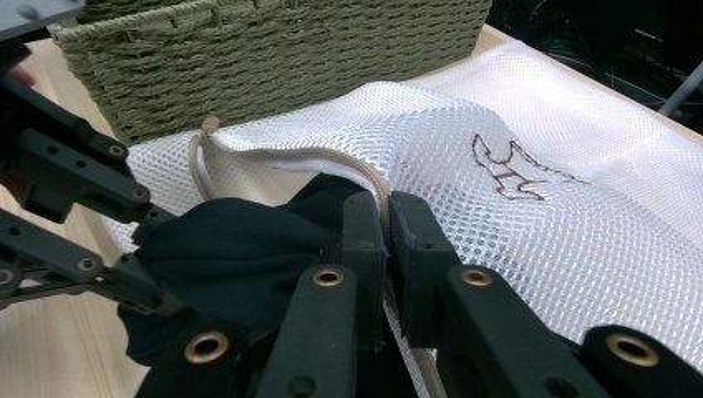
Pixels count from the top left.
The depth at the point at (264, 93) is 286 mm.
Depth-wise, of the point at (111, 360) and the point at (320, 287), the nearer is the point at (320, 287).
Measured point to point, the point at (105, 309) and the point at (111, 360) are 32 mm apart.
From where the picture was taken, the point at (408, 249) is about 80 mm away.
The depth gap between the point at (395, 211) and the farther point at (105, 309) is 116 mm.
From the look of it, the point at (491, 105) is 361 mm from the camera.
Taking depth into account, the point at (395, 211) and the point at (408, 249) are 18 mm apart.
